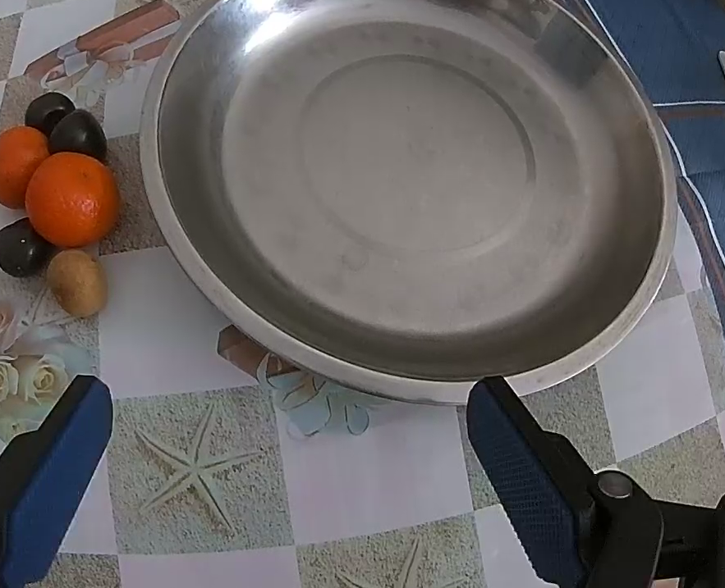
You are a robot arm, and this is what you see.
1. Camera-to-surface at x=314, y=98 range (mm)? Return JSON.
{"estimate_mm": 227}
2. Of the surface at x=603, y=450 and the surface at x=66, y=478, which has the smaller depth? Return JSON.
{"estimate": "surface at x=66, y=478"}
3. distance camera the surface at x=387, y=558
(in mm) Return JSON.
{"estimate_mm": 168}
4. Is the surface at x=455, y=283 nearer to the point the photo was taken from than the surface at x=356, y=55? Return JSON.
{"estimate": true}
